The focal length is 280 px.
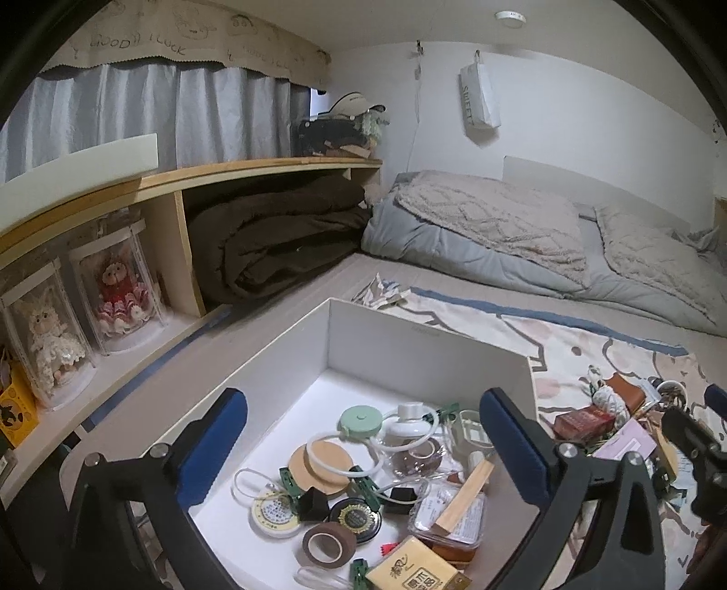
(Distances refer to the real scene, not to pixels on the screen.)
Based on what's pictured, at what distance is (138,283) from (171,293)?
0.297ft

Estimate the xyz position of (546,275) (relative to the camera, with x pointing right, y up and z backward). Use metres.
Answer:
(0.558, 0.109, -0.701)

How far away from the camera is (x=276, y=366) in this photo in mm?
278

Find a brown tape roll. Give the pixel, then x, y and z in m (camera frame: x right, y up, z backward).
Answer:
(328, 543), at (-0.026, -0.187, -0.166)

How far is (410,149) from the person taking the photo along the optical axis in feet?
3.578

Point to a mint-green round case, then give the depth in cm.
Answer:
(362, 420), 30.7 cm

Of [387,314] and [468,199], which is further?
[468,199]

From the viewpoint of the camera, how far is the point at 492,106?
31.31 inches

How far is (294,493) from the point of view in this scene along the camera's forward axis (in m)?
0.202

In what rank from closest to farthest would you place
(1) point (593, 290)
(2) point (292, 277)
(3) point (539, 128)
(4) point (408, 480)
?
(4) point (408, 480) < (2) point (292, 277) < (1) point (593, 290) < (3) point (539, 128)

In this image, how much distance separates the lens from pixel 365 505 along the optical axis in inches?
8.35

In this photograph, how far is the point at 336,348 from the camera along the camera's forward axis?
386 mm

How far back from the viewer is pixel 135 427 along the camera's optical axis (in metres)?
0.274

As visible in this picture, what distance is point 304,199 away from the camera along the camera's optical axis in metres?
0.587

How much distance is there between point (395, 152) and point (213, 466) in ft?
4.343

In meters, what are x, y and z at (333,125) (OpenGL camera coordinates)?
(-0.111, 0.760, -0.950)

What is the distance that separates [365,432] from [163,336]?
40.0 cm

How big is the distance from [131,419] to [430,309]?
581 millimetres

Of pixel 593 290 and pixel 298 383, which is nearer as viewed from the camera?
pixel 298 383

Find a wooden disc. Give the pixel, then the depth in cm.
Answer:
(321, 462), 23.9 cm
